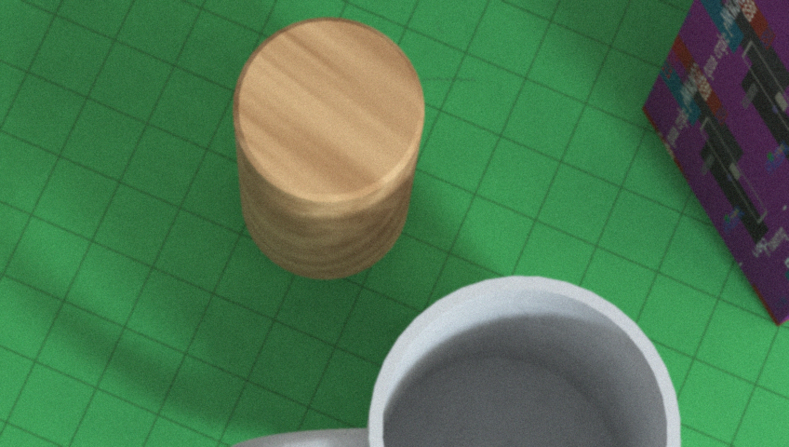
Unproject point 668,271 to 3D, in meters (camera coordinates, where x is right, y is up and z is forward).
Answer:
(0.072, -0.013, 0.692)

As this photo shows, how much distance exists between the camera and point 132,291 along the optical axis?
0.69 m

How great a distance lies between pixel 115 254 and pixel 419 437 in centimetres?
9.2

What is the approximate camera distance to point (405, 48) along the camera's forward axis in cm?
70.3

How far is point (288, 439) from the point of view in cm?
59.8

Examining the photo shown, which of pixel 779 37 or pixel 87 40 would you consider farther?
pixel 87 40

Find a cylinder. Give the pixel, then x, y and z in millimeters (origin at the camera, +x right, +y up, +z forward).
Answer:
[327,145], at (-15, 18, 603)

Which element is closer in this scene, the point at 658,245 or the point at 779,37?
the point at 779,37

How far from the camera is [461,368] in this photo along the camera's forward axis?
26.78 inches

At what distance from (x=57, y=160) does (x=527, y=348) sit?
5.29 inches

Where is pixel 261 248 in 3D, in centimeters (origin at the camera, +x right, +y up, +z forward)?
(-3.4, -0.6, 68.3)

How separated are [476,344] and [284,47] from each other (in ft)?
0.32

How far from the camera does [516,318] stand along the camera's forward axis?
62.8 centimetres

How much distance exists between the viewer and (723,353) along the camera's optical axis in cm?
68.8

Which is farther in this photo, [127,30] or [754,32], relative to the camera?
[127,30]

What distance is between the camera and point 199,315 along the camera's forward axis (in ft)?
2.25

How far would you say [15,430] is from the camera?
2.219 feet
